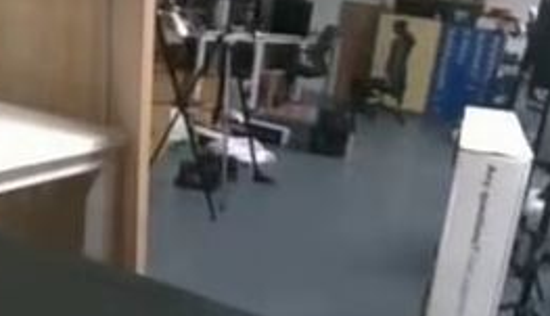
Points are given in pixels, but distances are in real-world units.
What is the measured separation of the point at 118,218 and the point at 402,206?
9.571 ft

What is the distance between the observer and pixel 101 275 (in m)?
0.67

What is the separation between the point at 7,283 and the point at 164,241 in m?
2.52

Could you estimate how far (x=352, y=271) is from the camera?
305.0cm

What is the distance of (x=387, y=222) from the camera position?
376.7cm

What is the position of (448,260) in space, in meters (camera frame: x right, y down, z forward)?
(0.299, 0.179, 1.196)

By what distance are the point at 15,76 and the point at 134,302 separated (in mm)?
1209

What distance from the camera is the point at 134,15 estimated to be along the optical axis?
1428 mm

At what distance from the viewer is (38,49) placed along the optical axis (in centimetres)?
163.6

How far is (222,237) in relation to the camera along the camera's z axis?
3.23 meters

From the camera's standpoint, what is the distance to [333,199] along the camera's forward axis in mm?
4089

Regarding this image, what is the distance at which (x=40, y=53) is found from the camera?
163.6 centimetres

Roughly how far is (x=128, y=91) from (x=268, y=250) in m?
1.83

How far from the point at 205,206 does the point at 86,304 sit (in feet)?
10.07

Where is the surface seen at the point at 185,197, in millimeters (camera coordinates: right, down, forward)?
(-497, 222, 3774)

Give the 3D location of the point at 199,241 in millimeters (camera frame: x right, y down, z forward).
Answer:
(-351, 389, 3163)

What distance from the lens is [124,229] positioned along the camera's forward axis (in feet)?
4.49
